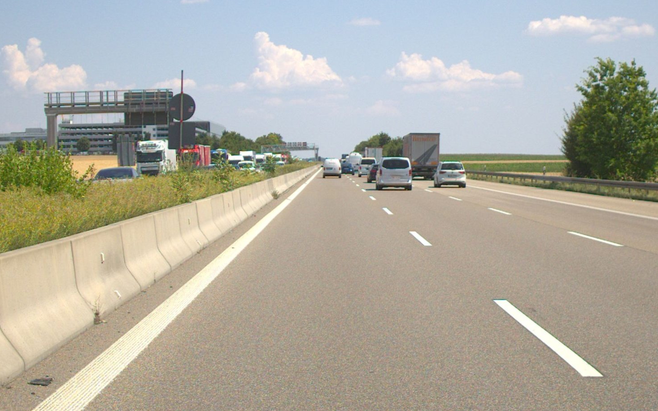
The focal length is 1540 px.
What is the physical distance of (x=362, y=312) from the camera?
16.0 metres

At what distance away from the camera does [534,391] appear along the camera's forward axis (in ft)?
34.6

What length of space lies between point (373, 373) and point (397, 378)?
1.23ft

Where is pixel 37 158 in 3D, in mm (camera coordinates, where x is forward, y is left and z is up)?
(21437, 4055, 651)

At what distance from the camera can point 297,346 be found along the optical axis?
1300 centimetres

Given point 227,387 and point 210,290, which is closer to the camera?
point 227,387

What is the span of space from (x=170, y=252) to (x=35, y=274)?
9.00m

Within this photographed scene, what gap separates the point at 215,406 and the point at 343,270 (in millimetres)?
12542

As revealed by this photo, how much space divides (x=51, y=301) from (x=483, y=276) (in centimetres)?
907

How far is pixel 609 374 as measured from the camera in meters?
11.4

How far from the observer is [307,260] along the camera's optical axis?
2471cm

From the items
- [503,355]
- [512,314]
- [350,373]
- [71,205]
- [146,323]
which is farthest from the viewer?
[71,205]

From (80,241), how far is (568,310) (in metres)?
5.21

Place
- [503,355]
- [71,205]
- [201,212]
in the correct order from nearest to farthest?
[503,355], [71,205], [201,212]

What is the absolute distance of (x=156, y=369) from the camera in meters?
11.5

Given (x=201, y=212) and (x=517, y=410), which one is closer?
(x=517, y=410)

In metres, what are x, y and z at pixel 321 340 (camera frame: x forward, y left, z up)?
(13.56, 0.07, -1.19)

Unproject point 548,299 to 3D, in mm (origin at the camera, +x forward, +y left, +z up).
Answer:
(17564, -2508, -1067)

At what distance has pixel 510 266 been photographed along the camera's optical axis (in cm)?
2307

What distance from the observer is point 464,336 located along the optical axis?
13911 millimetres

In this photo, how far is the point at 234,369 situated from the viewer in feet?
38.4

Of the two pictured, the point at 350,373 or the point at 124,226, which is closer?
the point at 350,373

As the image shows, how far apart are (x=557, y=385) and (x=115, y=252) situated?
691 cm
